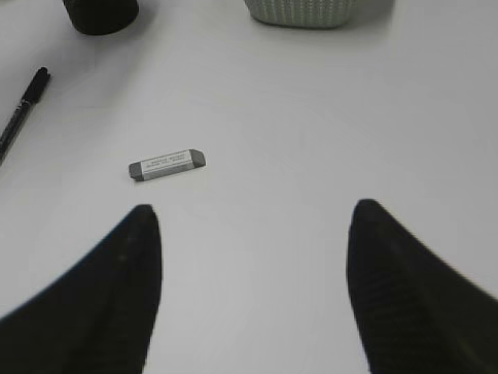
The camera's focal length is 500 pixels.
If the robot grabbed at the view's centre and missed the eraser, on which side of the eraser did that attempt land, right or left?
(A) left
(B) right
B
If this photo were rotated 90 degrees counterclockwise, would the eraser end up nearer the bottom or top?
(A) top
(B) bottom
B
